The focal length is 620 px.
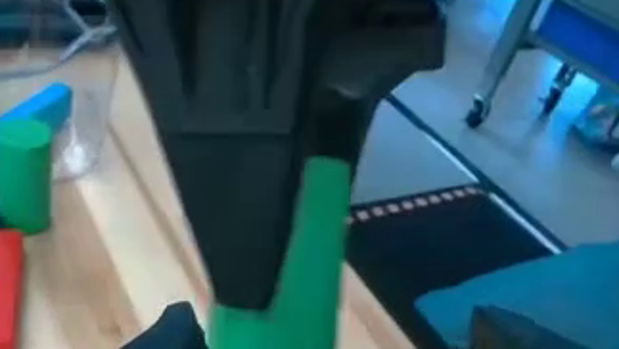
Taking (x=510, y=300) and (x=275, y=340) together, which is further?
(x=510, y=300)

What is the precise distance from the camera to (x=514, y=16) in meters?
2.28

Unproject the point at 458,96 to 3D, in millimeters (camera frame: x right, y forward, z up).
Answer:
(621, 2671, 319)

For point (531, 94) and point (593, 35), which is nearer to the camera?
point (593, 35)

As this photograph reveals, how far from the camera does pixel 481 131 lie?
96.41 inches

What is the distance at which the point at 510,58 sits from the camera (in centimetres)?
233.7

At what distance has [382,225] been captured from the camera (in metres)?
1.77

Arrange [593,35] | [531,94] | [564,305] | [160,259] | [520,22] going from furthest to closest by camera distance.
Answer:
[531,94]
[520,22]
[593,35]
[564,305]
[160,259]

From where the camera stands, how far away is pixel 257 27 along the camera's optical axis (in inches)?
4.67

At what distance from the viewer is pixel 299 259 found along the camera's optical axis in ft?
0.41

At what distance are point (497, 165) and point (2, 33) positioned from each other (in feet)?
6.48

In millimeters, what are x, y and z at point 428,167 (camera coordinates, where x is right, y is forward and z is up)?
(395, 2118, 18)

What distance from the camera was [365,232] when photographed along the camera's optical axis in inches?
67.43

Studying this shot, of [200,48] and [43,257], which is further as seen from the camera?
[43,257]

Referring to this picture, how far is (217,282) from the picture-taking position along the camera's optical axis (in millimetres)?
123

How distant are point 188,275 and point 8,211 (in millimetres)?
104

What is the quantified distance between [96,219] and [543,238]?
70.79 inches

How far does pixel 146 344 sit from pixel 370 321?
0.29m

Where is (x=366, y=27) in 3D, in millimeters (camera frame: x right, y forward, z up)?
(15, 167, 38)

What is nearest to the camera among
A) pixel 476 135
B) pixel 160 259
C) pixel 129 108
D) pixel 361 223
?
pixel 160 259

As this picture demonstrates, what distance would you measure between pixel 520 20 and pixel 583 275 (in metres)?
1.69

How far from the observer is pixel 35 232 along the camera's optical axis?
1.122 feet

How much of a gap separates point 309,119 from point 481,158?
223.3 cm
